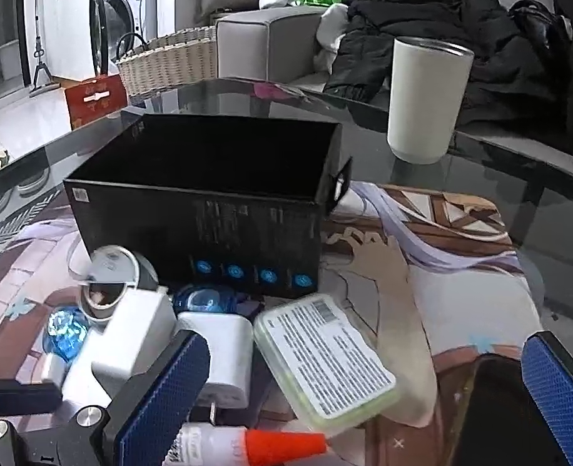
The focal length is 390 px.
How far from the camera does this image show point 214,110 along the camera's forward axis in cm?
60.3

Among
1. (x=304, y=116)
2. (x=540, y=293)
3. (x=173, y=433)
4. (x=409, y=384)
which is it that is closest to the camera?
(x=173, y=433)

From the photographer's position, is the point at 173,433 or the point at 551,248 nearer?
the point at 173,433

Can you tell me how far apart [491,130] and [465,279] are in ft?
1.950

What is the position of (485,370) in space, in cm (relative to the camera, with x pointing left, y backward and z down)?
(-10.6, -18.0, 7.7)

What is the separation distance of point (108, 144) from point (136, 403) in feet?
0.801

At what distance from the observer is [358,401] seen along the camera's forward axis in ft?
0.548

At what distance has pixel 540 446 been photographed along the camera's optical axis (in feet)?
0.460

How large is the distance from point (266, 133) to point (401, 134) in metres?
0.172

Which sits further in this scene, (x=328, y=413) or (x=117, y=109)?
(x=117, y=109)

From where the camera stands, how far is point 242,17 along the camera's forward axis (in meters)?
0.877

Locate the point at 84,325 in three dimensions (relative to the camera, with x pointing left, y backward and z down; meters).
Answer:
(0.131, -0.216, 0.057)

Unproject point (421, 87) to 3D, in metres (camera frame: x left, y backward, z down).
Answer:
(-0.130, -0.348, -0.147)

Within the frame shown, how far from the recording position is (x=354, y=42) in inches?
34.63

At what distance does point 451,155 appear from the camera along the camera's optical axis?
42.7cm

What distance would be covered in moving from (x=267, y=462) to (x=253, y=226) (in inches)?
4.90

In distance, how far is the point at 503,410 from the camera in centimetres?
15.9

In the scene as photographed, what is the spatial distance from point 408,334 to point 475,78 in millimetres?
717

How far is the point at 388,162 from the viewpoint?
1.347ft

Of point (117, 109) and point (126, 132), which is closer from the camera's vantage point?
point (126, 132)

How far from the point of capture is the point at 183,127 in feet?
1.035

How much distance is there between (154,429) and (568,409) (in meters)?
0.099

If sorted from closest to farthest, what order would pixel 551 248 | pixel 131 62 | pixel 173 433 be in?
pixel 173 433 → pixel 551 248 → pixel 131 62
